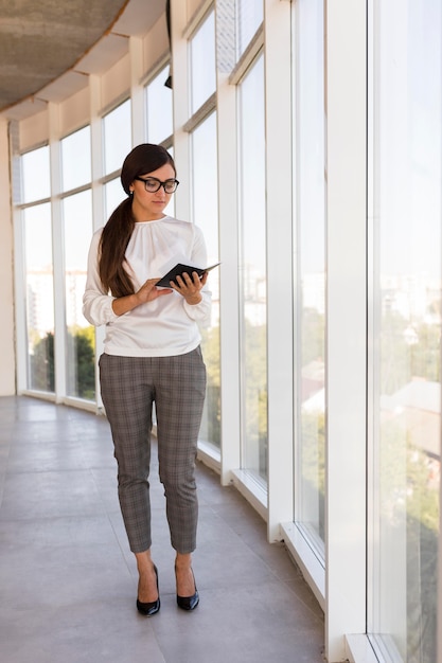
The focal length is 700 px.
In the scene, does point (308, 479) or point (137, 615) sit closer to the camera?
point (137, 615)

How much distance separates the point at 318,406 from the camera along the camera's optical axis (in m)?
2.95

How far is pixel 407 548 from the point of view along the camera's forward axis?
185cm

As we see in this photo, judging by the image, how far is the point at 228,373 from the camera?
169 inches

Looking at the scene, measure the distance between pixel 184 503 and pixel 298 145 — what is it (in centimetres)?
168

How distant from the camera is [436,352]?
5.41ft

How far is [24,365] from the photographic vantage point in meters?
9.73

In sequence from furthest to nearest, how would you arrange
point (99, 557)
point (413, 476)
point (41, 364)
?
point (41, 364) → point (99, 557) → point (413, 476)

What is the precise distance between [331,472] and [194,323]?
0.73 m

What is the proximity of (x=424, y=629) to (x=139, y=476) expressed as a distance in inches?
43.8

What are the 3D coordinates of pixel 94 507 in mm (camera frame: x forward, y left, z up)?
(3883, 700, -980)

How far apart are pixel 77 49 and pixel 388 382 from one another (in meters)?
6.09

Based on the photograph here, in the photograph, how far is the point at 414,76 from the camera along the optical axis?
174 centimetres

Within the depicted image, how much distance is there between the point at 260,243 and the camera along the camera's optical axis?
396 centimetres

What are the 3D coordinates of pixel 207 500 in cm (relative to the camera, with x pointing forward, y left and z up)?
(395, 8, -95)

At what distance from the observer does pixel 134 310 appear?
242cm

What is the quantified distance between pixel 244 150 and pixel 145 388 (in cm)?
223

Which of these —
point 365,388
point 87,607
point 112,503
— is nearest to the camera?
point 365,388

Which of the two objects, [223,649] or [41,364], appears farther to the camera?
[41,364]

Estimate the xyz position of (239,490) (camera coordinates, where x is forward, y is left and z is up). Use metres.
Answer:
(4.12, -0.11, -0.94)

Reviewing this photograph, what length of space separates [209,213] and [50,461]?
216cm

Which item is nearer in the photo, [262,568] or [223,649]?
[223,649]

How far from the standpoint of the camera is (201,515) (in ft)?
12.1
